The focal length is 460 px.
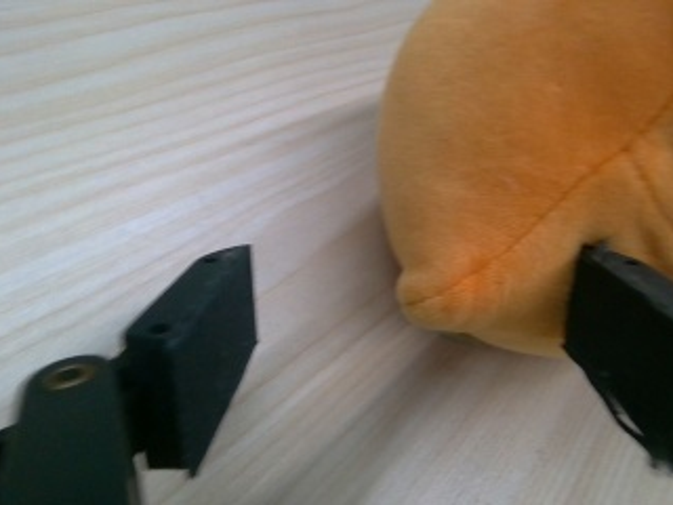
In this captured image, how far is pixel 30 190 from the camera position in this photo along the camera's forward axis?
125mm

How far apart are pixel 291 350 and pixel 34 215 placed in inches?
2.91

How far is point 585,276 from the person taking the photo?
0.086 meters

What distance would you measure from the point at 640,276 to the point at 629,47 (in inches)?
1.82

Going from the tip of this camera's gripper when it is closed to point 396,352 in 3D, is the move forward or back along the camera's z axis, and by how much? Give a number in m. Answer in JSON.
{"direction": "forward", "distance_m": 0.022}

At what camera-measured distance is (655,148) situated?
8.9 centimetres

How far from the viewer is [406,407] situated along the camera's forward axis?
0.414 ft

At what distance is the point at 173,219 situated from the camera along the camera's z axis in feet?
0.440

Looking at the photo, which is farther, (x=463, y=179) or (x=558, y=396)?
(x=558, y=396)

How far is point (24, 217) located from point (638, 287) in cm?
13.9

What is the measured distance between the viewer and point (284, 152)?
0.535ft

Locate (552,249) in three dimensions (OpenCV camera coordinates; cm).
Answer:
(4.2, -0.1, 8.6)

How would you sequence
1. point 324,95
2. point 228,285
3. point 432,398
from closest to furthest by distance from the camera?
point 228,285 < point 432,398 < point 324,95

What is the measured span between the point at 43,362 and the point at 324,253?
3.02 inches

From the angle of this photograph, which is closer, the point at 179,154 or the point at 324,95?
the point at 179,154

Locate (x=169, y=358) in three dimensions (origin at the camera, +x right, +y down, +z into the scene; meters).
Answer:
(-0.022, 0.014, 0.063)

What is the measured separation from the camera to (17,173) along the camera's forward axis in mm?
126

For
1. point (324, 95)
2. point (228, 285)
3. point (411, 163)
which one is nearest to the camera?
point (228, 285)

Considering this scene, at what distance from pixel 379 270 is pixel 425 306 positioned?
5.8 cm

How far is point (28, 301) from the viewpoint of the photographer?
0.110 m

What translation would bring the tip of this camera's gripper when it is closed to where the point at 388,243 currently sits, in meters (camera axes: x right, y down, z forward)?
(-0.001, -0.011, 0.044)

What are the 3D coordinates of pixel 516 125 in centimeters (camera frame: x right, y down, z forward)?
(3.9, -2.8, 9.6)

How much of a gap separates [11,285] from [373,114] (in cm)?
13.8

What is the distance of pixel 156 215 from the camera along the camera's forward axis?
0.437 feet

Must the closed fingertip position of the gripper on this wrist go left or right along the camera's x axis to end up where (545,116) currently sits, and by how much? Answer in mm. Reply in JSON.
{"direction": "right", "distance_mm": 26}

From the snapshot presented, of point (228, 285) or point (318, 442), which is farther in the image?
point (318, 442)

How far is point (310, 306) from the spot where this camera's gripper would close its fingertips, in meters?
0.034
